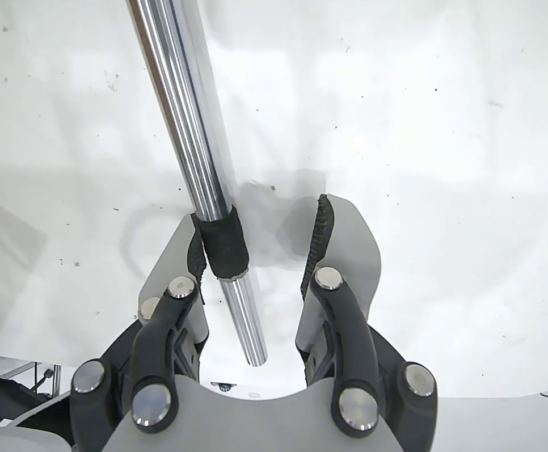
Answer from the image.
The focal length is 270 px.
Query: Estimate the camera's range to the table seen at x=457, y=101. [millimetres] Roughly is fine.
Result: 95 millimetres
Query: How far from the camera would you say the point at x=382, y=68 is? [millimetres] Roughly is fine.
Result: 90 millimetres
Query: How much greater is the camera distance to the point at x=467, y=277 than to the point at x=285, y=8? [millimetres] Roughly is fine.
Result: 71 millimetres
Query: distance camera the point at x=0, y=448
[millimetres] Roughly is fine.
Result: 321 millimetres
Query: Length of the straight line joining the point at x=92, y=143 and the table seen at x=457, y=101? [millimetres] Roughly is fine.
Result: 142 millimetres
Query: Check: the point at x=487, y=100 nearer than 60 millimetres to camera?
Result: no
